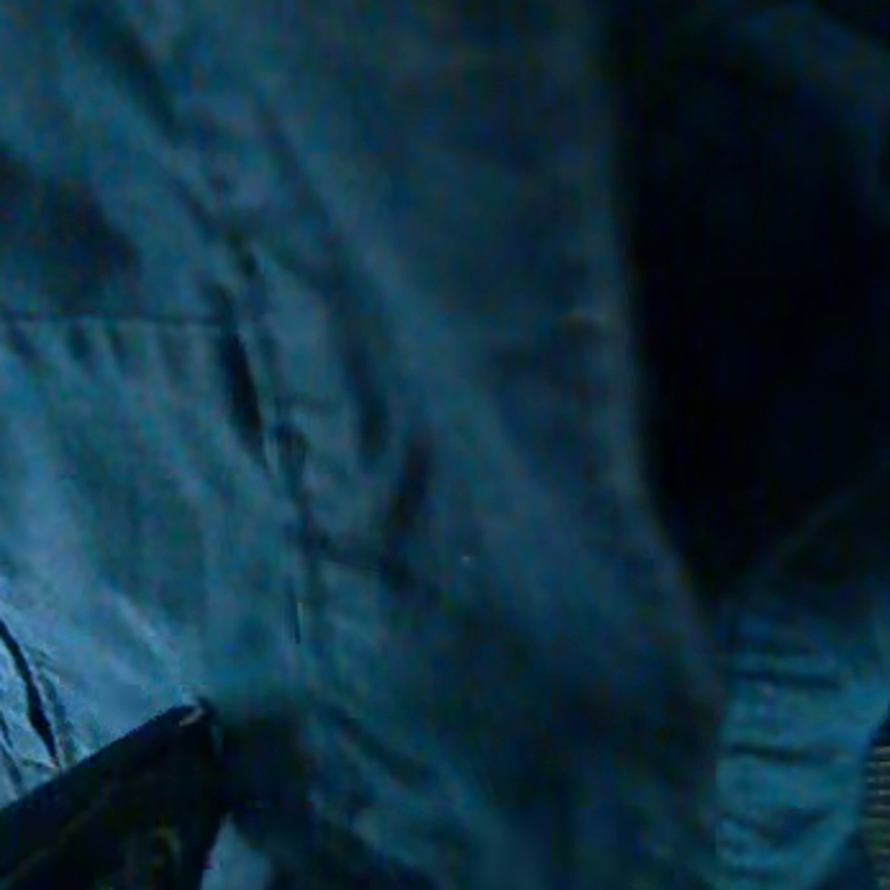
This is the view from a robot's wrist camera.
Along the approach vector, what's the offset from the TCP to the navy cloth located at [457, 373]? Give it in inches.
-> 0.8 inches
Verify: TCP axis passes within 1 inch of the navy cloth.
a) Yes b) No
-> b
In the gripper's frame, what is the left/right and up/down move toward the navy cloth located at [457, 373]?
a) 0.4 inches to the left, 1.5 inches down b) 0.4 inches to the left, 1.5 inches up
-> b
